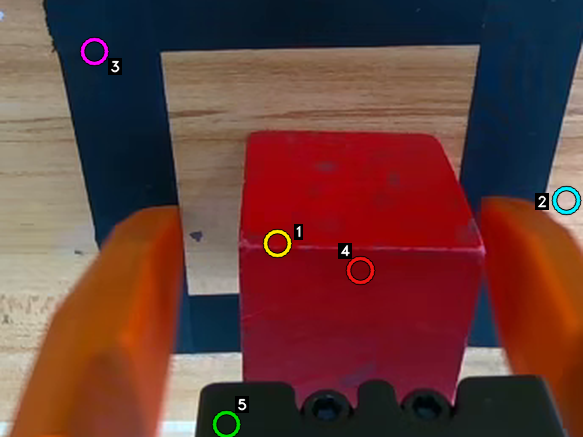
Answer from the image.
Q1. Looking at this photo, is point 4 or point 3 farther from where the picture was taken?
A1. point 3

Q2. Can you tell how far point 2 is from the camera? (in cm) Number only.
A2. 15

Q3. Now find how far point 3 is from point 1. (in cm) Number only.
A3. 6

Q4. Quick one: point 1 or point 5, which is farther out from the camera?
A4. point 1

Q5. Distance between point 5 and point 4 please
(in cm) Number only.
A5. 4

